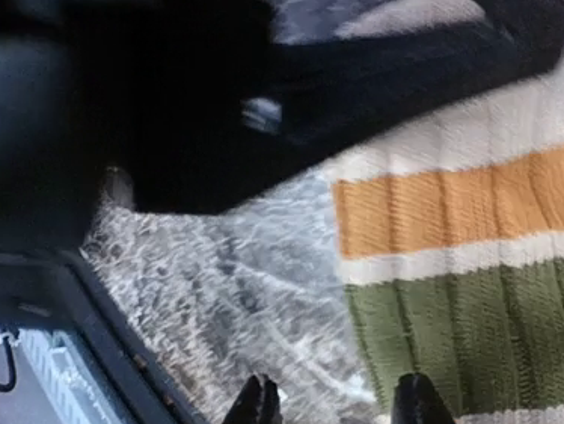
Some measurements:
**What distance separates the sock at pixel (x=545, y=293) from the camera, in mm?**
Around 100 mm

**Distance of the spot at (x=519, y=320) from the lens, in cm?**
Around 10.5 cm

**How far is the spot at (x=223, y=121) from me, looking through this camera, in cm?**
Around 7.7 cm

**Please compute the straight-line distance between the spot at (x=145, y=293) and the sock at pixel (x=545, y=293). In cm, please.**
Around 16.7 cm

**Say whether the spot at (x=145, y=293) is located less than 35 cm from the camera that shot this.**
Yep

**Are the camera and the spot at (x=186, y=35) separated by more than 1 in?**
Yep

